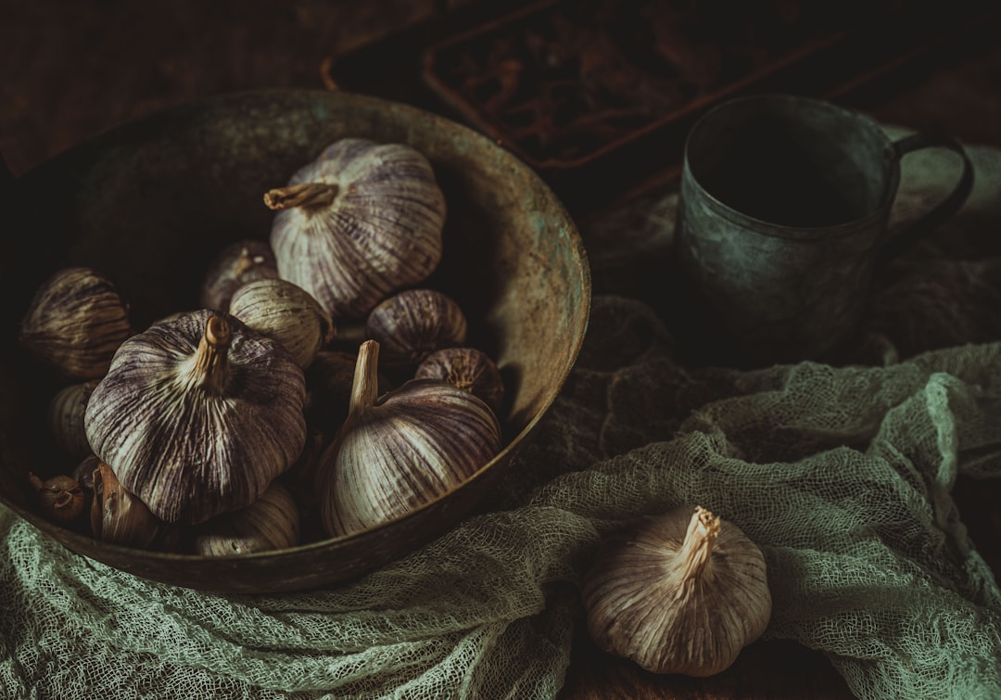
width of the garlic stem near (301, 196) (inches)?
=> 0.3 inches
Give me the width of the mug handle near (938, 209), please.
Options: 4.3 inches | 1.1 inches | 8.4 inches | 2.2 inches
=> 1.1 inches
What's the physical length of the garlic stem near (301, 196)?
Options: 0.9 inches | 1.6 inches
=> 0.9 inches
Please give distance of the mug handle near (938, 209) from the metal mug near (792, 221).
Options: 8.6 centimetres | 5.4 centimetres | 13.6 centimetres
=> 5.4 centimetres
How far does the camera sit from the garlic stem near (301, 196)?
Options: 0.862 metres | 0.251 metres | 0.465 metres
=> 0.465 metres
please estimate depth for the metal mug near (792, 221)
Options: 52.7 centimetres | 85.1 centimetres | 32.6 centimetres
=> 52.7 centimetres
